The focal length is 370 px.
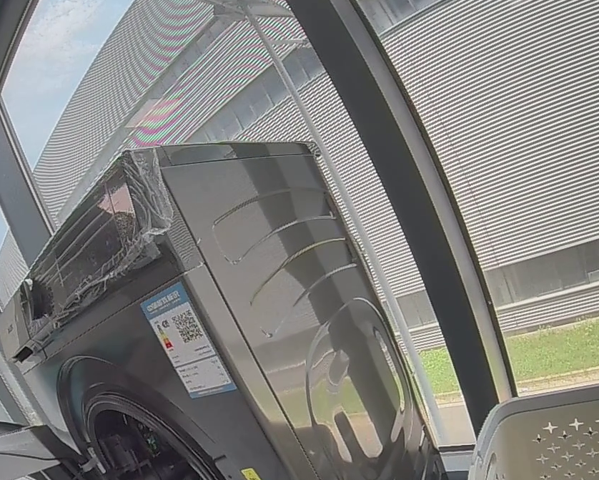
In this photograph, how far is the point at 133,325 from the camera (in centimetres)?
35.9

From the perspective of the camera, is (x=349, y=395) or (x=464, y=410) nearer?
(x=349, y=395)

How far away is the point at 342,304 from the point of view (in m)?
0.510

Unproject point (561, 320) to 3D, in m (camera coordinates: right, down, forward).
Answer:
(0.513, 0.134, 0.633)

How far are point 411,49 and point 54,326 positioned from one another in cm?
74.0

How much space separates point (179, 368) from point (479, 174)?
600 mm

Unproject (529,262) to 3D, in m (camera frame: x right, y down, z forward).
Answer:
(0.431, 0.025, 0.645)

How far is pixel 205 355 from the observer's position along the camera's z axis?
322mm

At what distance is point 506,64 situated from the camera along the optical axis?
23.28 inches

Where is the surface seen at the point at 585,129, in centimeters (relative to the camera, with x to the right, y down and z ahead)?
(48.2, -21.1, 55.5)

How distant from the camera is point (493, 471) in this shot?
429 mm

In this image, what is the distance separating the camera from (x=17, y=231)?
1397 millimetres

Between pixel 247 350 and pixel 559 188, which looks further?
pixel 559 188

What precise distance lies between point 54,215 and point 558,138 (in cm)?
175.5

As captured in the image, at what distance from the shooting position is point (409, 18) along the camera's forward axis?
0.648 metres

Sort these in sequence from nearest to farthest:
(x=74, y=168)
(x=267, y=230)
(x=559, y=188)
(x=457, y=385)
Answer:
1. (x=267, y=230)
2. (x=559, y=188)
3. (x=457, y=385)
4. (x=74, y=168)

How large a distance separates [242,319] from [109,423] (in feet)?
1.274

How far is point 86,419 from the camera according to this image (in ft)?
1.697

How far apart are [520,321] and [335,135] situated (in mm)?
531

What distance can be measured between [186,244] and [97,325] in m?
0.176

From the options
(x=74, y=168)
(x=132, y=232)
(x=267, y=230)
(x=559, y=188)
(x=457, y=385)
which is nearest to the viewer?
(x=132, y=232)

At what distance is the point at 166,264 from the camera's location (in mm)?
316

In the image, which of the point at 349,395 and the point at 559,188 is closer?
the point at 349,395
